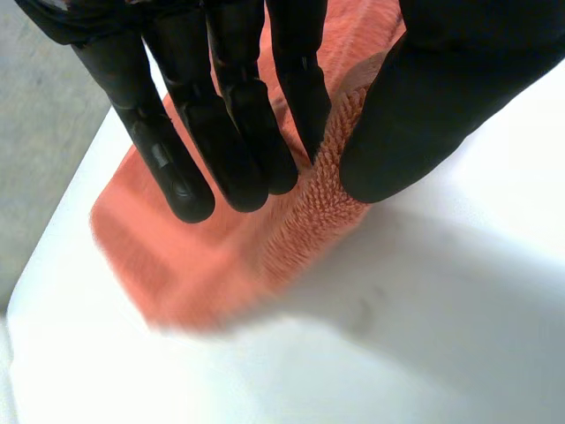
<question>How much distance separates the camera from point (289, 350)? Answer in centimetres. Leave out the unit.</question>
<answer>18</answer>
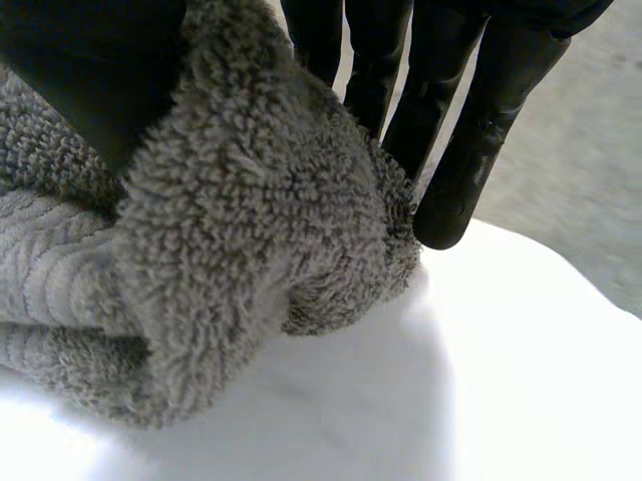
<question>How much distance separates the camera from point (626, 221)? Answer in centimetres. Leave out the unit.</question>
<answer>46</answer>
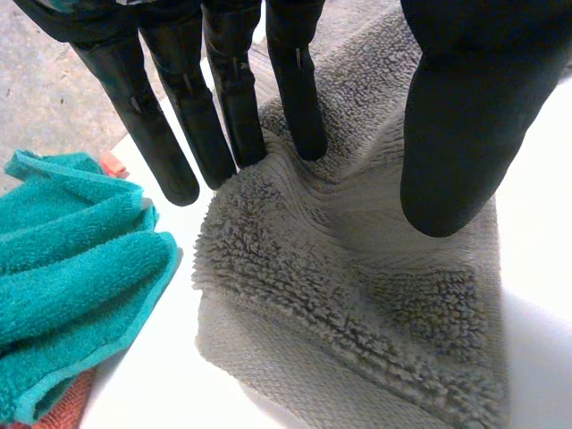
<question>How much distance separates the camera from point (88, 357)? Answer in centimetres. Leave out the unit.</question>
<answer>17</answer>
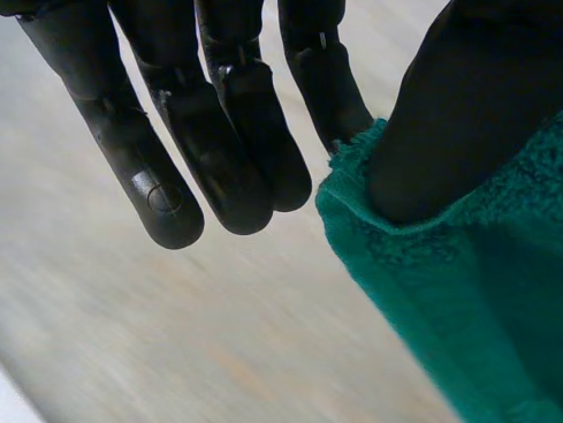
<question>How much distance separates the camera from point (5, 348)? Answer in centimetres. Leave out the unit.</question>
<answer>66</answer>
